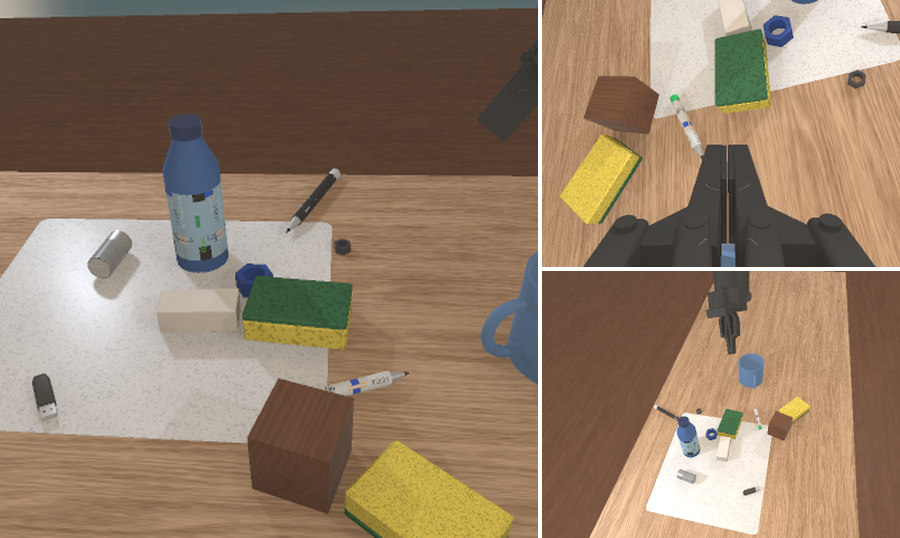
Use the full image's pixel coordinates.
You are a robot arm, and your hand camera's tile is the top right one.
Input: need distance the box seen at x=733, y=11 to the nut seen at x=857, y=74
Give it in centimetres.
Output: roughly 17 cm
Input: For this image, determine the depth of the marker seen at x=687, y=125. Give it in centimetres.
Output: roughly 32 cm
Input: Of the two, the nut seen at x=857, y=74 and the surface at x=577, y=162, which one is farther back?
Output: the surface at x=577, y=162
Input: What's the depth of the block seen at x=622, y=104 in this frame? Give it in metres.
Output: roughly 0.31 m
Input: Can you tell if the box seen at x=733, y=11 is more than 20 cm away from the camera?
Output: yes
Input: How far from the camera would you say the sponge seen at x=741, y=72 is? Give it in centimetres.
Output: roughly 30 cm
